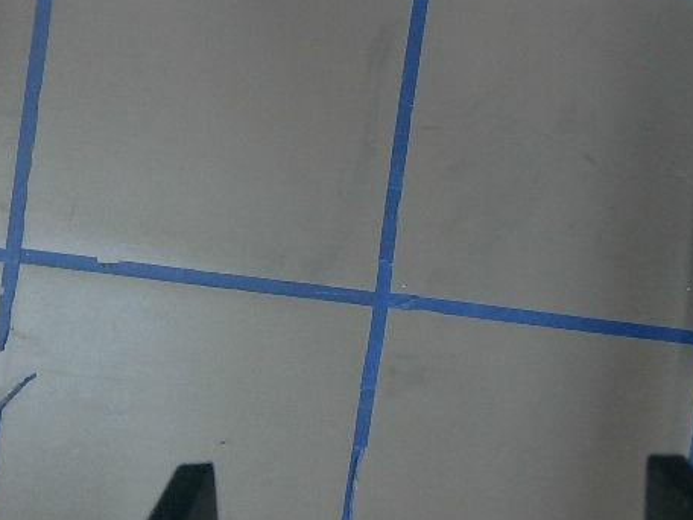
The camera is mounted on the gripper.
Input: Work out how far point (414,490) is from the camera's viewpoint. Tell me briefly.
Output: From where the picture was taken, point (414,490) is about 49.8cm away.
Input: I need the actual distance from point (575,406) to point (531,34), not the on-screen one. Tell me briefly.
Output: The distance separating point (575,406) and point (531,34) is roughly 25.8cm.
Input: Tell me how far it is between point (490,365) and point (414,490). Tell me briefly.
Output: Straight-line distance, point (490,365) to point (414,490): 10.1cm.
Input: From the camera, how far is point (245,25)? Tell me briefly.
Output: Relative to the camera, point (245,25) sits at a depth of 46.1cm.
Input: Would point (490,365) be more than 27cm from the camera in this shot?
Output: Yep
Input: Point (31,204) is how far from the camera? Tell me briefly.
Output: Seen from the camera, point (31,204) lies at a depth of 47.1cm.
